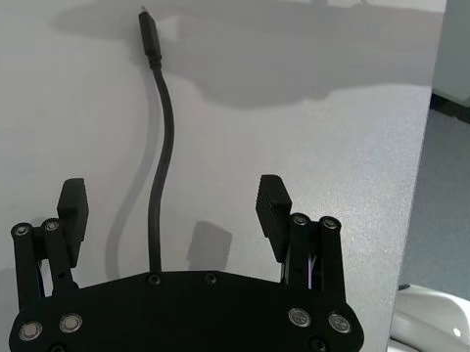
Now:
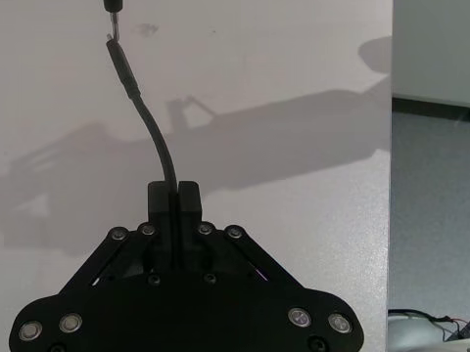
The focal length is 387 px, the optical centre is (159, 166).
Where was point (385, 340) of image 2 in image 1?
[396, 269]
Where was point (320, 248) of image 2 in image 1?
[349, 174]
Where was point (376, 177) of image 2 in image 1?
[414, 119]
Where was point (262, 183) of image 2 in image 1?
[300, 99]
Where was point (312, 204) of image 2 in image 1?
[347, 131]
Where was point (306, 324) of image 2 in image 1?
on the gripper
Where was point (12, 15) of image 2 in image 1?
out of view
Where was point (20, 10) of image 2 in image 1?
out of view
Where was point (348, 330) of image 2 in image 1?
on the gripper
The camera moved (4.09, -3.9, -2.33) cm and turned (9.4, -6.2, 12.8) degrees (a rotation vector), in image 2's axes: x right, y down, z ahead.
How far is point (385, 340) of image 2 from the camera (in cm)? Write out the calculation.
Same point in image 1: (396, 269)
Lens distortion: small
With the camera's turn undone = (396, 269) rotated by (-9.4, 6.2, -12.8) degrees = (500, 283)
Shift in x = 500 - 385 = 115 px
Pixels from centre = 500 - 159 = 341 px
Depth = (focal length * move right - pixels from centre * move ahead) / shift = (387 * 4.09 - 341 * (-2.33)) / 115 = (1582.83 - (-794.53)) / 115 = 2377.36 / 115 = 20.7 cm
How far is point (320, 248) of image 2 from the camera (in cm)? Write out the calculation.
Same point in image 1: (349, 174)
Lens distortion: small
With the camera's turn undone = (349, 174) rotated by (-9.4, 6.2, -12.8) degrees = (410, 190)
Shift in x = 410 - 320 = 90 px
Pixels from centre = 410 - 159 = 251 px
Depth = (focal length * move right - pixels from centre * move ahead) / shift = (387 * 4.09 - 251 * (-2.33)) / 90 = (1582.83 - (-584.83)) / 90 = 2167.66 / 90 = 24.1 cm
